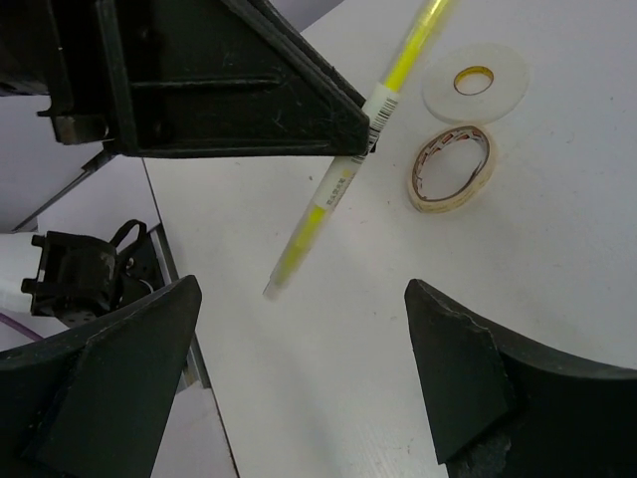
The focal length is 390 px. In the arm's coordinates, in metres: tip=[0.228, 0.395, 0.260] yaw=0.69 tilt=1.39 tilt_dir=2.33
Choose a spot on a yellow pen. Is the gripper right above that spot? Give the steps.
Yellow pen: at (379, 107)
Going straight down, the gripper lands at: (409, 380)
Gap right in the image ≈ 0.042 m, ignoring height (the point only appears left of the landing spot because of the viewpoint)
Gap up in the image ≈ 0.044 m
Image right, in the arm's axes = (cos(yaw), sin(yaw)) = (cos(0.69), sin(0.69)) = (0.771, 0.637)
Image up, in the arm's axes = (-sin(yaw), cos(yaw)) = (-0.637, 0.771)
Move = gap right * image right + gap up * image up = 0.042 * (0.771, 0.637) + 0.044 * (-0.637, 0.771) = (0.004, 0.061) m
Target = tip + move = (0.228, 0.395) + (0.004, 0.061) = (0.232, 0.456) m
Length of the move = sqrt(0.004^2 + 0.061^2) = 0.061 m
Lined up (within 0.02 m)? 0.061 >= 0.02, so no
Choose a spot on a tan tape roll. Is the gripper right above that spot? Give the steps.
Tan tape roll: at (468, 131)
Going straight down, the gripper lands at: (409, 380)
Gap right in the image ≈ 0.090 m
Gap up in the image ≈ 0.241 m
Image right, in the arm's axes = (cos(yaw), sin(yaw)) = (cos(0.69), sin(0.69)) = (0.771, 0.637)
Image up, in the arm's axes = (-sin(yaw), cos(yaw)) = (-0.637, 0.771)
Move = gap right * image right + gap up * image up = 0.090 * (0.771, 0.637) + 0.241 * (-0.637, 0.771) = (-0.084, 0.243) m
Target = tip + move = (0.228, 0.395) + (-0.084, 0.243) = (0.144, 0.638) m
Length of the move = sqrt((-0.084)^2 + 0.243^2) = 0.257 m
Lined up (within 0.02 m)? 0.257 >= 0.02, so no
